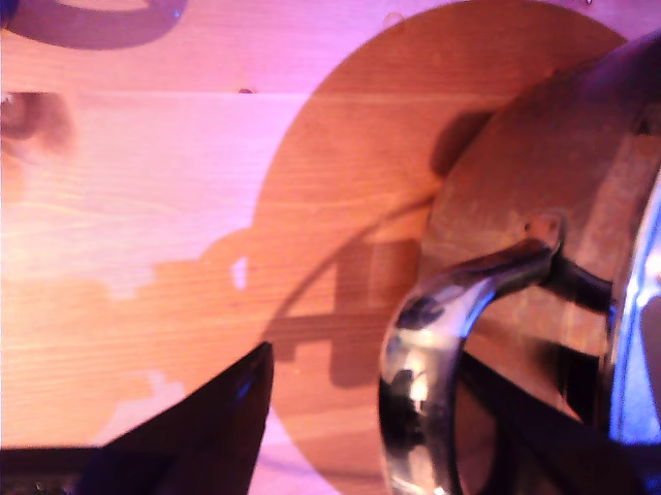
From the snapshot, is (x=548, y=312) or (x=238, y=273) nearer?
(x=548, y=312)

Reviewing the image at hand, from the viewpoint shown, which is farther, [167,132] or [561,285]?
[167,132]

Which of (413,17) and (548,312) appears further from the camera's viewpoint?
(413,17)

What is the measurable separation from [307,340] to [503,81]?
5.40 inches

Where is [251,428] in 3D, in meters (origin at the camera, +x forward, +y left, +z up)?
(0.111, 0.021, -0.041)

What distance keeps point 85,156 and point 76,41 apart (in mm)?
39

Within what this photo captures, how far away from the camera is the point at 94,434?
176 millimetres

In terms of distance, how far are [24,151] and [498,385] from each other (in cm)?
16.8

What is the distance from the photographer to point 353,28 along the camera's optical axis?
0.600ft

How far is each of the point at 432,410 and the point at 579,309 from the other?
39 mm

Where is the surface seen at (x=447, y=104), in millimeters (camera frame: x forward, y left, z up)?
(195, -44, 64)

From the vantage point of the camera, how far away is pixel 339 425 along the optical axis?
0.199 metres

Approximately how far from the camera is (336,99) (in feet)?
0.605

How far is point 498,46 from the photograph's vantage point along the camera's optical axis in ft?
0.648

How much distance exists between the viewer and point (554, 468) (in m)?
0.072

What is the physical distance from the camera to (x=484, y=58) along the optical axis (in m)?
0.197

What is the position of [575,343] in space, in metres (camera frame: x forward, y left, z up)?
(0.101, -0.050, -0.019)

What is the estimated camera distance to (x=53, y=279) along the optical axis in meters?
0.168

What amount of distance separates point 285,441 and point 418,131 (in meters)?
0.140

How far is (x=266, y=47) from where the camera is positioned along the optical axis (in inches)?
6.94

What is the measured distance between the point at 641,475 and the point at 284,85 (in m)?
0.165
